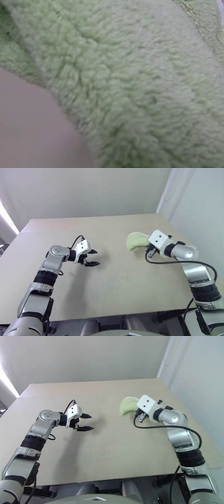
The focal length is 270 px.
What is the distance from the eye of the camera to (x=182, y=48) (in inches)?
2.45

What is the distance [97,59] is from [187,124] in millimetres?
23

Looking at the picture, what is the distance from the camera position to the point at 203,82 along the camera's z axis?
60 mm

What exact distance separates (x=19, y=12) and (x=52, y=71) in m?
0.015

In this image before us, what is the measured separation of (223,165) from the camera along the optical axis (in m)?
0.058

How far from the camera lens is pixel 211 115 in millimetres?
58

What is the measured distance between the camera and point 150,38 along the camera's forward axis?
0.061 meters

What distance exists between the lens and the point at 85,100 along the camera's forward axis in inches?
2.30

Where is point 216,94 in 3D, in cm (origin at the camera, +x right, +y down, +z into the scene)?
(2.4, 0.2, 6.0)

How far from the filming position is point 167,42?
6.2 cm

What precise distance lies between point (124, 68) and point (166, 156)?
2.1 cm

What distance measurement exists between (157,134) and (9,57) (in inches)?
1.85

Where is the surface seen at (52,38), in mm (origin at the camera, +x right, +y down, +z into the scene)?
(-12, -10, 60)

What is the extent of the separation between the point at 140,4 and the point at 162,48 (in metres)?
0.014

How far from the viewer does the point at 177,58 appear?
0.060 metres

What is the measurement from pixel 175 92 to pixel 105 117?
0.016 metres

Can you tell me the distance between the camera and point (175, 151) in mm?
56

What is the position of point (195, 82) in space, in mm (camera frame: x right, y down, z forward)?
(19, 0, 59)
